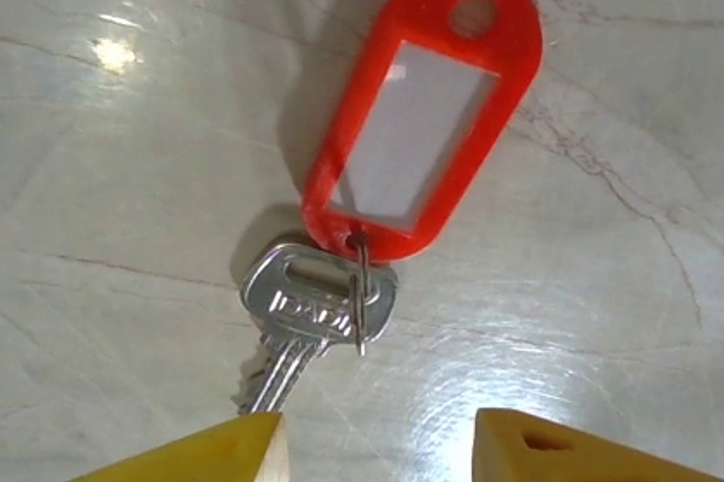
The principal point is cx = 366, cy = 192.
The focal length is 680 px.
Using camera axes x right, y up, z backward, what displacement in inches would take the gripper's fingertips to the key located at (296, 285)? [-0.5, 0.8, -0.8]
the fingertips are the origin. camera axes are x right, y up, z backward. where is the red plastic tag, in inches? [0.3, 1.9, 0.0]
